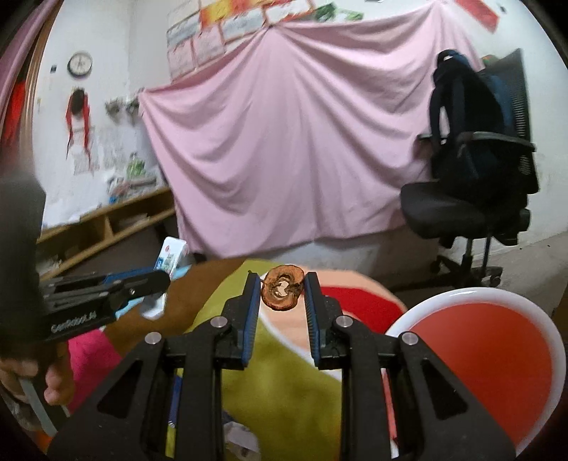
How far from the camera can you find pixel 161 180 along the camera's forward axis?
111.9 centimetres

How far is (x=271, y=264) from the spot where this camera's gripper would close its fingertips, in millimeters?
241

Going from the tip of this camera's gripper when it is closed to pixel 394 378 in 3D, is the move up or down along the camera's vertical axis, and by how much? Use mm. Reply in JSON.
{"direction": "down", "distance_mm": 17}

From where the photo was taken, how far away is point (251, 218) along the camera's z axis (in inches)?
44.15

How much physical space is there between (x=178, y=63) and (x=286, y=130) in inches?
34.23

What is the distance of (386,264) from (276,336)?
101.7 centimetres

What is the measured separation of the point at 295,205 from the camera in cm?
105.8

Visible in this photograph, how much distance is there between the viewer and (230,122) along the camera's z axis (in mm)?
979

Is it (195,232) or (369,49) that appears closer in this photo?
(369,49)

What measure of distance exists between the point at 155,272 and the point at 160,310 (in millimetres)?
36

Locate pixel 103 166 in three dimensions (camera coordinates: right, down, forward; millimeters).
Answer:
(-1080, -364, 971)

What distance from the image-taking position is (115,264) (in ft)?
3.387

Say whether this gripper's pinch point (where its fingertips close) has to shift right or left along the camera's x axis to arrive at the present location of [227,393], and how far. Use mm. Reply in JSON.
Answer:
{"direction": "left", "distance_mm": 46}

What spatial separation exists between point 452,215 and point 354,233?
597 millimetres

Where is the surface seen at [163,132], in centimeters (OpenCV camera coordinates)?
(-65.7, -53.3, 102.3)

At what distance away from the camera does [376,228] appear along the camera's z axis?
97.1cm

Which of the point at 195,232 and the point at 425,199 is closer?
the point at 425,199

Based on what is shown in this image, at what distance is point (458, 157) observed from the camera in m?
0.433

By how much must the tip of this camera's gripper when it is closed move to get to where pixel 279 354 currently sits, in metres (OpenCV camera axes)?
(-0.001, 0.086, 0.054)

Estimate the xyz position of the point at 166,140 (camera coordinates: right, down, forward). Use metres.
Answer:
(-0.637, -0.484, 1.038)

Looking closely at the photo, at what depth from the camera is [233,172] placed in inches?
41.08

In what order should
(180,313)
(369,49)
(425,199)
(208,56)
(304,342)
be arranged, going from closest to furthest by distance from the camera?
(304,342) < (180,313) < (425,199) < (369,49) < (208,56)

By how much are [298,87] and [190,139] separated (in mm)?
617

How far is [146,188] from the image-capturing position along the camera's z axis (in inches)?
40.72

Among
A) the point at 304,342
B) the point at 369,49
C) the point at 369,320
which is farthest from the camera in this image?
the point at 369,49

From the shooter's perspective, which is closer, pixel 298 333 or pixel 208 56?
pixel 298 333

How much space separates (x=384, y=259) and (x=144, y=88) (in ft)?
5.788
